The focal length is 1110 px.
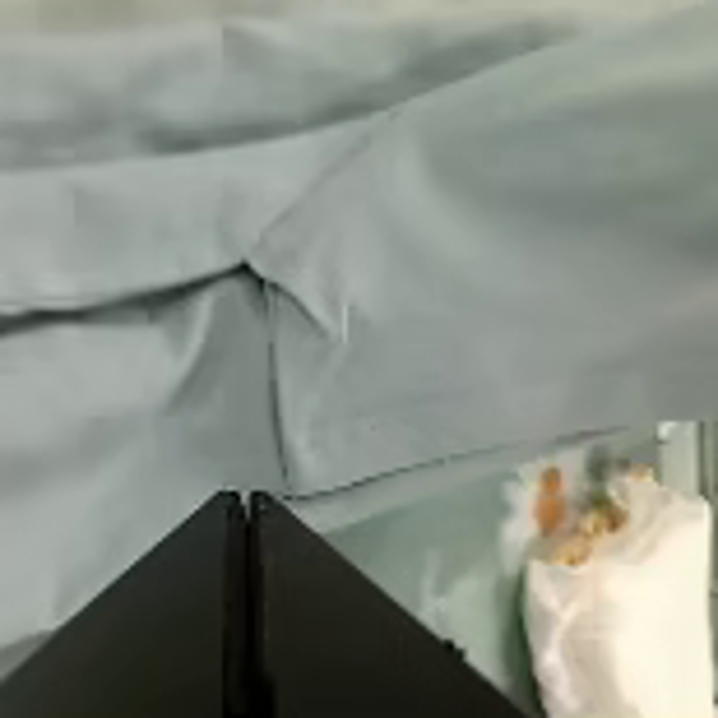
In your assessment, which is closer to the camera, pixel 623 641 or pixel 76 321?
pixel 76 321

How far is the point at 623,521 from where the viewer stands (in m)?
0.650

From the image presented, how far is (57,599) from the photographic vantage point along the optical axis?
30.2cm

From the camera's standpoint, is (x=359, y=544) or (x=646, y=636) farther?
(x=646, y=636)

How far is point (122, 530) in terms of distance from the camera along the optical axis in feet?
1.047

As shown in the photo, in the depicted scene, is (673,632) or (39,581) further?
(673,632)

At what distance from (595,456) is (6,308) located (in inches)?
17.15

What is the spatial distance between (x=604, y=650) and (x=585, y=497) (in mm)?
93

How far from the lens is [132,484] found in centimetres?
32.2

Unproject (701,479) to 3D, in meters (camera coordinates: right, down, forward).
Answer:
(0.244, 0.086, 0.820)

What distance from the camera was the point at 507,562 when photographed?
0.553m

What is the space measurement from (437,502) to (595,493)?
192mm

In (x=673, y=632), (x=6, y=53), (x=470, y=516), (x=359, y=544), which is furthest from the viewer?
(x=673, y=632)

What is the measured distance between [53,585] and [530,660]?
34.0 centimetres

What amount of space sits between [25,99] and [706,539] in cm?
50.1

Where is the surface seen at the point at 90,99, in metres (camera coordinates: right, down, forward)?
(-0.077, -0.074, 0.314)

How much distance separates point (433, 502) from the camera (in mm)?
487

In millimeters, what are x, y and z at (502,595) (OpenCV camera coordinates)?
(70, 115, 551)

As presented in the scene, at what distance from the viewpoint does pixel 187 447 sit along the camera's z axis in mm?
333

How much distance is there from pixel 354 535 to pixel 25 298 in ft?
0.611

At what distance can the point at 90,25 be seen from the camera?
31.5 cm

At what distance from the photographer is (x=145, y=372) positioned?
325 mm

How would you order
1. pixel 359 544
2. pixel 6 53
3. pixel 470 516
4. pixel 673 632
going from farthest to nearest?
pixel 673 632, pixel 470 516, pixel 359 544, pixel 6 53
